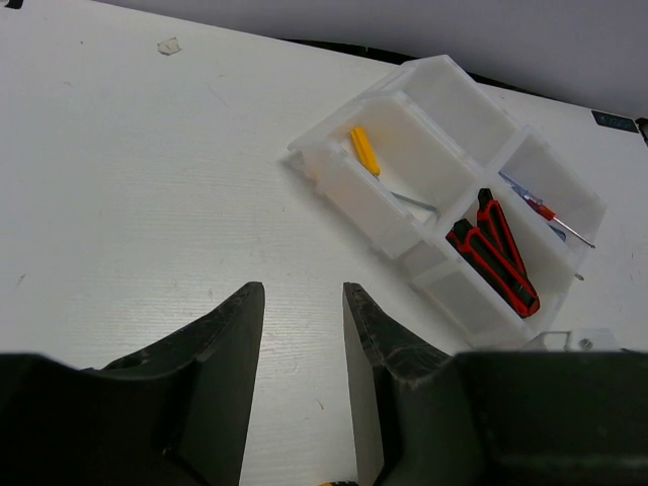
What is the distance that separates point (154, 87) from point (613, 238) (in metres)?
0.664

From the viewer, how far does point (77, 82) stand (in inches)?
16.42

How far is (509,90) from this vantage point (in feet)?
2.142

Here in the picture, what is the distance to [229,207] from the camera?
0.415 meters

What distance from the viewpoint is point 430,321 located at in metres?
0.434

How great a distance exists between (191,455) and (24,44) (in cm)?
51.4

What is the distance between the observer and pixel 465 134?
21.26 inches

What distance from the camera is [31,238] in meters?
0.345

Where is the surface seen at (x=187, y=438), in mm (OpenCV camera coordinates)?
(-23, 34, 69)

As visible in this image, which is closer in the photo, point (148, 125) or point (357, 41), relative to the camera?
point (148, 125)

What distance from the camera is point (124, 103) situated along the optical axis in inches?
16.70

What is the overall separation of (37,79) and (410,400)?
1.652 ft

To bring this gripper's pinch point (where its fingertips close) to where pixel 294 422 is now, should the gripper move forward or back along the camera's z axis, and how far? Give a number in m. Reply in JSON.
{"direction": "forward", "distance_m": 0.202}

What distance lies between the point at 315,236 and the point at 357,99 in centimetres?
17.7

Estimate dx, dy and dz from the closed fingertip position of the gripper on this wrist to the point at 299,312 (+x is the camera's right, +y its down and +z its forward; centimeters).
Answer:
(-1.2, 4.8, 24.4)

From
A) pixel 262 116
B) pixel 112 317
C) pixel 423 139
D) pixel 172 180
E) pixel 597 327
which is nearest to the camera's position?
pixel 112 317

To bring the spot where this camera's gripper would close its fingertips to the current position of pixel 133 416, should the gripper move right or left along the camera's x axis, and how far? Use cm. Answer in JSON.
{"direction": "left", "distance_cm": 1.9}

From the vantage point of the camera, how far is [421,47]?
608 millimetres

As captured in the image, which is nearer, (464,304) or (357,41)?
(464,304)

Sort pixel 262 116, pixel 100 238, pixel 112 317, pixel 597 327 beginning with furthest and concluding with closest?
pixel 597 327, pixel 262 116, pixel 100 238, pixel 112 317

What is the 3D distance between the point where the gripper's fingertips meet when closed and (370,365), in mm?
77

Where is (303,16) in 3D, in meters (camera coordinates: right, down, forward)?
(-0.018, -0.312, 0.534)

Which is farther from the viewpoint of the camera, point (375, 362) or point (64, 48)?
point (64, 48)

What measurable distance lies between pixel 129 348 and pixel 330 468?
20.2cm

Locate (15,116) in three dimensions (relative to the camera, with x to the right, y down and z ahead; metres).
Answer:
(-0.293, -0.126, 0.383)

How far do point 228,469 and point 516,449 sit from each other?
8.7cm

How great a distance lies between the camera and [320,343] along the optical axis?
0.387 m
